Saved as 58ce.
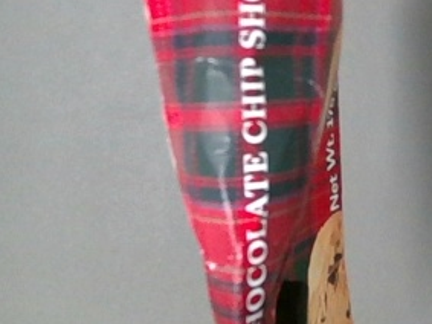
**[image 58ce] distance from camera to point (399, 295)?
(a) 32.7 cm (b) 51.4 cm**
b

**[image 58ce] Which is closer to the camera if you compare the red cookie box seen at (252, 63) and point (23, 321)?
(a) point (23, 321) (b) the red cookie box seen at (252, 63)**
b

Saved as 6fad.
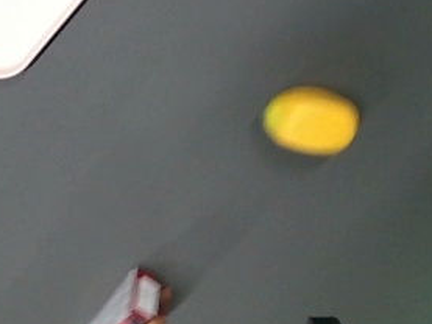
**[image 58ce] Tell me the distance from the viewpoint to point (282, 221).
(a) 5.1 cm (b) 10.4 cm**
b

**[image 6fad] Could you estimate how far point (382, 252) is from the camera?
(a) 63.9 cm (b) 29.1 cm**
a

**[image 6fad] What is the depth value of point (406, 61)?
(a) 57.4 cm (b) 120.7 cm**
a

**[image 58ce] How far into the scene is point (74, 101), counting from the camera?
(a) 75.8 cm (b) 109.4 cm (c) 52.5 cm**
c

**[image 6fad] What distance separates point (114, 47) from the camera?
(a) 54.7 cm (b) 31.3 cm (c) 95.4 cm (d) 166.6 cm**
a

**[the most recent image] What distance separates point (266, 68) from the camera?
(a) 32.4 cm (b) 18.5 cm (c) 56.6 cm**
c

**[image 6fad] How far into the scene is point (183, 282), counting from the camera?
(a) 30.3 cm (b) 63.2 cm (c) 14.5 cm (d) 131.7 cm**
b

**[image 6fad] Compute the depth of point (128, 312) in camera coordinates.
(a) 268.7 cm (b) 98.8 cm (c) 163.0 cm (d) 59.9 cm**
d

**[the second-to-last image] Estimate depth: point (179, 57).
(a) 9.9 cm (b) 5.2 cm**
a

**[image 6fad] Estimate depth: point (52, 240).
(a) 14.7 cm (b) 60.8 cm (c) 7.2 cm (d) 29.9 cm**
b

